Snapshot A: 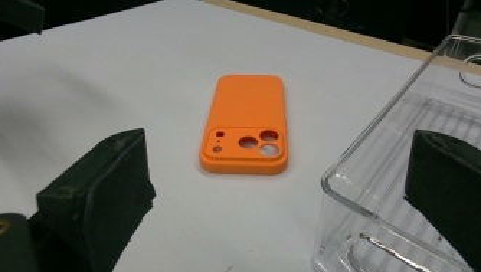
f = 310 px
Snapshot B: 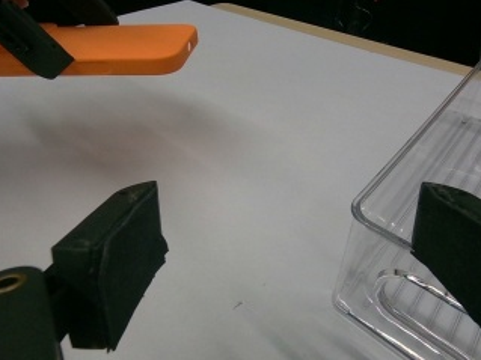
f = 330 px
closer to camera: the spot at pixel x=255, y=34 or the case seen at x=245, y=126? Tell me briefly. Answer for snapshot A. The case seen at x=245, y=126, by the look of it.
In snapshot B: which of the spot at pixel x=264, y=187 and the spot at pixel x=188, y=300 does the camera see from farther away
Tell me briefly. The spot at pixel x=264, y=187 is further.
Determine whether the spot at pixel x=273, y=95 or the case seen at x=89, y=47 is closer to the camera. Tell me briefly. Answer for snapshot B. Going with the case seen at x=89, y=47.
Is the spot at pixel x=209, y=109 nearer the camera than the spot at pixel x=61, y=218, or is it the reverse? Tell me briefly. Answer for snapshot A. Pretty sure it's the spot at pixel x=61, y=218.
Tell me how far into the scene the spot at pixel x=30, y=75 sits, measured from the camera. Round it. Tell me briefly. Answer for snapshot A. The camera is 16 inches from the spot at pixel x=30, y=75.
